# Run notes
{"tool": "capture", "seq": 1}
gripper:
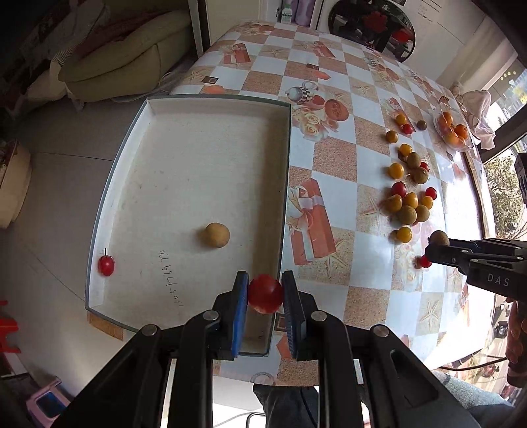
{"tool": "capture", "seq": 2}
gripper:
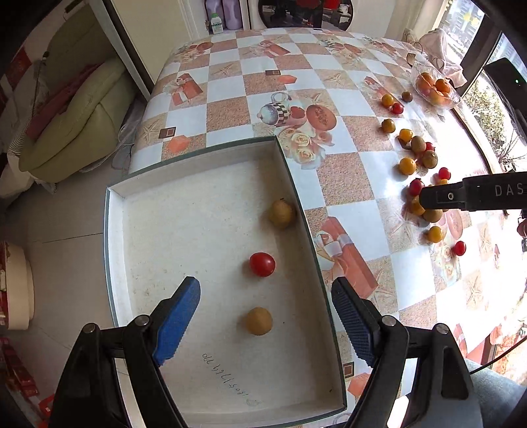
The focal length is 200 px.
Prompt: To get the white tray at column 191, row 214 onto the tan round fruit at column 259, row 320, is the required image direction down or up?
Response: Down

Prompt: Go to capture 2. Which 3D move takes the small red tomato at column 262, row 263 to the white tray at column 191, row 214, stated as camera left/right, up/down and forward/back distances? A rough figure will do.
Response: 78 mm left, 45 mm up, 31 mm forward

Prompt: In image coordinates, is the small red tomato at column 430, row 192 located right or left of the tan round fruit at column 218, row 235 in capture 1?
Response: Right

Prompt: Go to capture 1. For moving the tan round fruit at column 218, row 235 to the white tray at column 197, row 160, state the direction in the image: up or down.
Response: Up

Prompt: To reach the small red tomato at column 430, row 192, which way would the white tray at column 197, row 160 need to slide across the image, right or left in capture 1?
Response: Right

